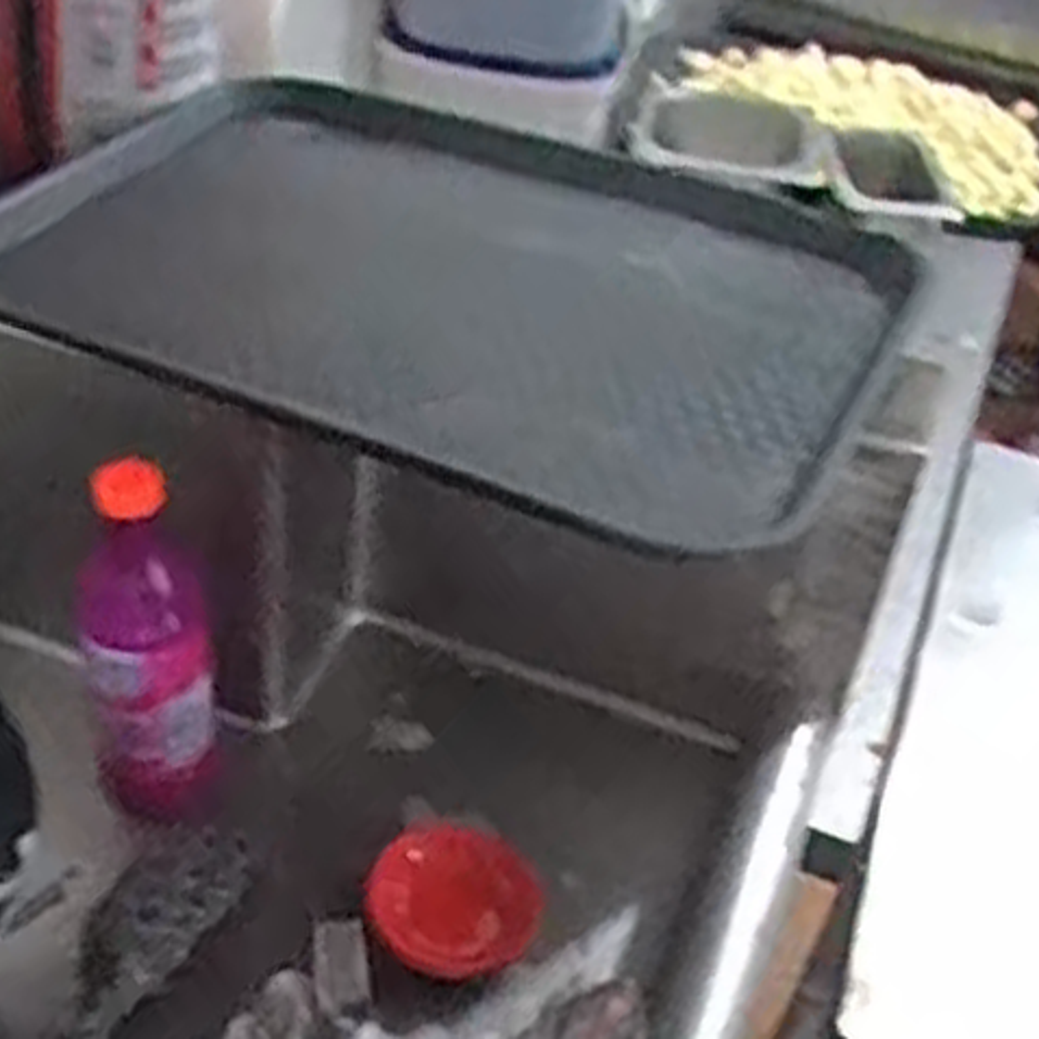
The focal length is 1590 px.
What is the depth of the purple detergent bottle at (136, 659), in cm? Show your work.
Opposite edges: (120, 457), (169, 821)
True span: about 19.0 cm
Apparent span = sqrt((169 - 120)^2 + (821 - 457)^2) = 367 px
Depth = focal length * true span / apparent span = 1590 * 19.0 / 367 = 82.3 cm
